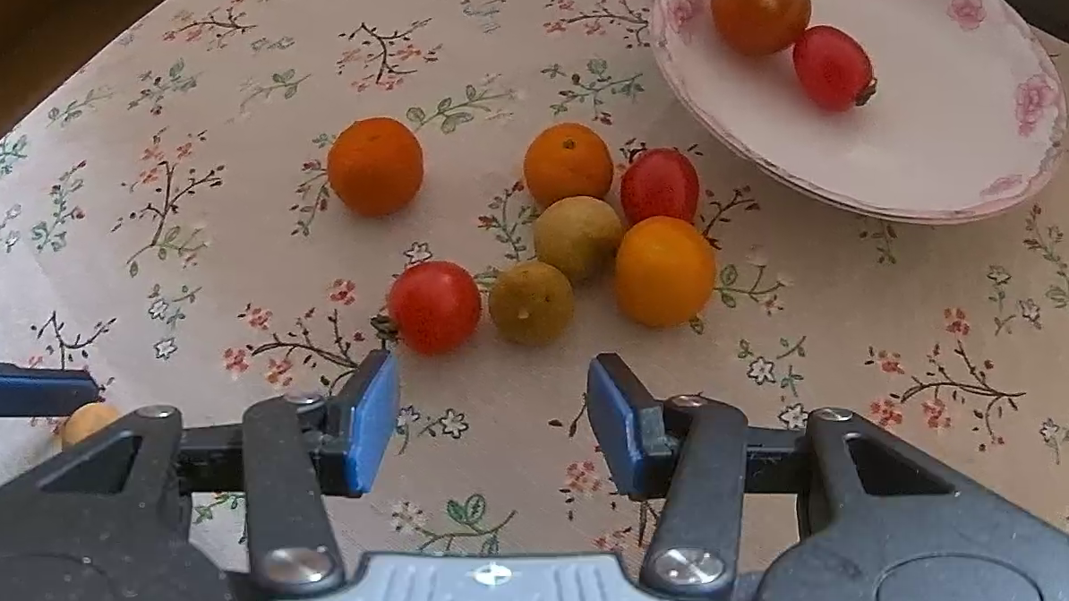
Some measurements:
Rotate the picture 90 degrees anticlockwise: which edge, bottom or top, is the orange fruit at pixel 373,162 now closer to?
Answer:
bottom
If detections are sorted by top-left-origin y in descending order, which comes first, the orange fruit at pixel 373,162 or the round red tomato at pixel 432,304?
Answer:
the round red tomato
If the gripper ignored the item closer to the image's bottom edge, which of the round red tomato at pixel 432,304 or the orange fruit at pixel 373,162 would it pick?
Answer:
the orange fruit
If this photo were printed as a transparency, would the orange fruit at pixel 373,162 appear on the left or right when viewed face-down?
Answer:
right
